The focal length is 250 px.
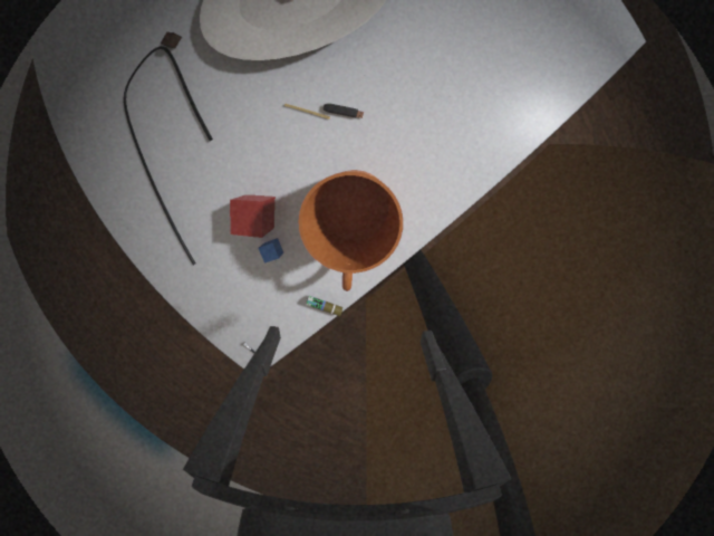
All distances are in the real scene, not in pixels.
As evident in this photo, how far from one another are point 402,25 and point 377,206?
0.24 m

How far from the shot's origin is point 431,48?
20.7 centimetres

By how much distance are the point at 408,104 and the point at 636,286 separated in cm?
52.3

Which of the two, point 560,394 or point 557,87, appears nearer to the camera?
point 557,87

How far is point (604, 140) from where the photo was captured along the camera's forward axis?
761mm

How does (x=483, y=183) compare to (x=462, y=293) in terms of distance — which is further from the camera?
(x=462, y=293)

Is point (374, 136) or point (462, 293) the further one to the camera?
point (462, 293)

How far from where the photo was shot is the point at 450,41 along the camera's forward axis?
0.656 ft

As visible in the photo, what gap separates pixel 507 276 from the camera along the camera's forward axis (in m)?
0.59

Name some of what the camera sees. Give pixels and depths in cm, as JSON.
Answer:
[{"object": "plug", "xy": [343, 111], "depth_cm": 24.1}, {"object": "cube", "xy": [252, 216], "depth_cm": 25.6}, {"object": "block", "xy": [271, 250], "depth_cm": 29.4}, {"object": "mug", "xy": [350, 223], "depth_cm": 29.6}, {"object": "battery", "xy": [324, 305], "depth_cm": 33.3}]

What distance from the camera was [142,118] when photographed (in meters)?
0.23

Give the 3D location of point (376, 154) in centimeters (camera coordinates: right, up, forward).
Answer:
(2.3, 13.1, 26.6)

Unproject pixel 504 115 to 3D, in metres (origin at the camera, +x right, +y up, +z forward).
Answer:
(0.188, 0.194, 0.235)

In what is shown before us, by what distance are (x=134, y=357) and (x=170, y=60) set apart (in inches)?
97.71

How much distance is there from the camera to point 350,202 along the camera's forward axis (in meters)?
0.29

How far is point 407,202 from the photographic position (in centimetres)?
28.8

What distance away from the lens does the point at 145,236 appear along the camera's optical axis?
31.0 cm

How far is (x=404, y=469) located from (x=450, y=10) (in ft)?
2.55
